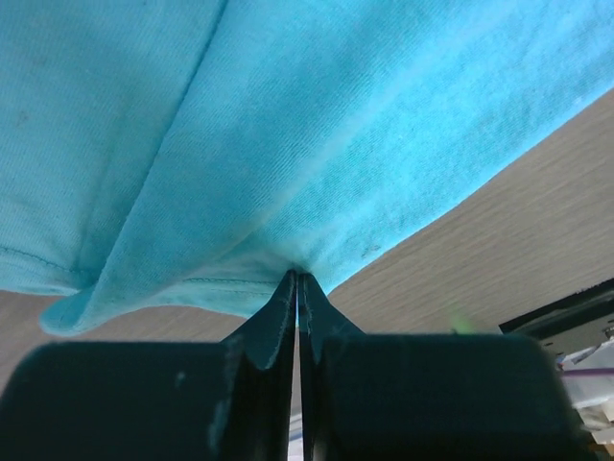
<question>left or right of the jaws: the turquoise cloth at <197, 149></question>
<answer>left</answer>
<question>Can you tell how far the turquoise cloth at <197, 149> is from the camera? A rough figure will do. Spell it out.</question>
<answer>four inches</answer>
